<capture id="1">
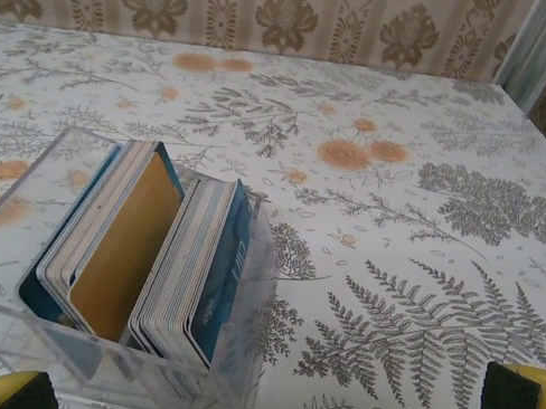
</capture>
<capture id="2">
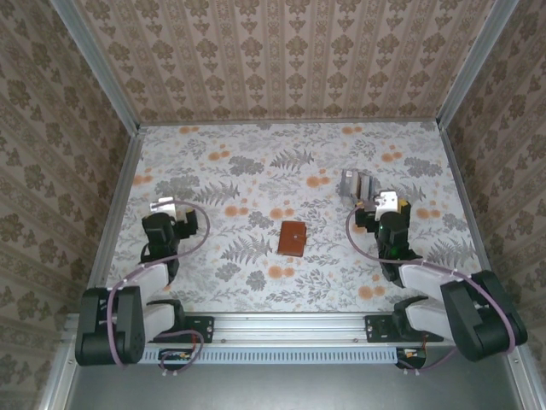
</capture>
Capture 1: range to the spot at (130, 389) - 6.5 in
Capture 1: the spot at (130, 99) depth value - 14.2 in
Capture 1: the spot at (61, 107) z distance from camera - 13.2 in
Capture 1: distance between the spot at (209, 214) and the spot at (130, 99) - 8.3 in
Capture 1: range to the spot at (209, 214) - 7.6 in
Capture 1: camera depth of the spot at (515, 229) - 12.3 in
